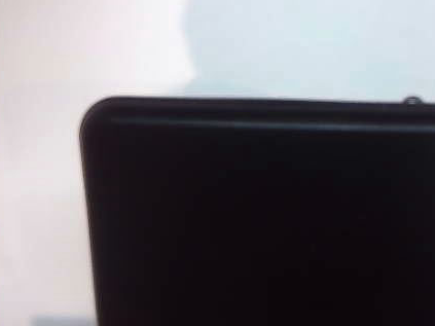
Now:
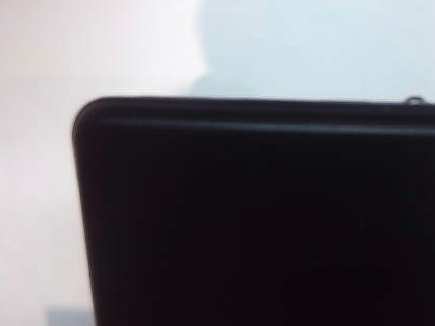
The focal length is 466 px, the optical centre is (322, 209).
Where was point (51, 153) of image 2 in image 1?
[36, 158]
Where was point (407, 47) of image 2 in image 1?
[401, 48]
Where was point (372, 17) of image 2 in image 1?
[365, 17]
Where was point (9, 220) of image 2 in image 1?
out of view
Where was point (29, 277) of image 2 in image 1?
[14, 285]
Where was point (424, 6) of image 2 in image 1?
[418, 6]
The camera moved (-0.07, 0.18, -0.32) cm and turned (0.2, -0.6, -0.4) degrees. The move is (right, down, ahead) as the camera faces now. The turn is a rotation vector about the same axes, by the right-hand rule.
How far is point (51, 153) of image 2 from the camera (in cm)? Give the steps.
In image 1: (36, 158)
Lens distortion: small
Corrected for the turn = (36, 158) rotated by (-0.2, 0.6, 0.4) degrees = (43, 158)
Parallax in x = 43 - 51 = -8 px, too small to triangulate
Depth ≈ 14.2 cm
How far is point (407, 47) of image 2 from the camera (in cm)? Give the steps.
In image 1: (401, 48)
Lens distortion: small
Corrected for the turn = (401, 48) rotated by (-0.2, 0.6, 0.4) degrees = (407, 50)
Parallax in y = 50 - 47 = 3 px, too small to triangulate
Depth ≈ 13.0 cm
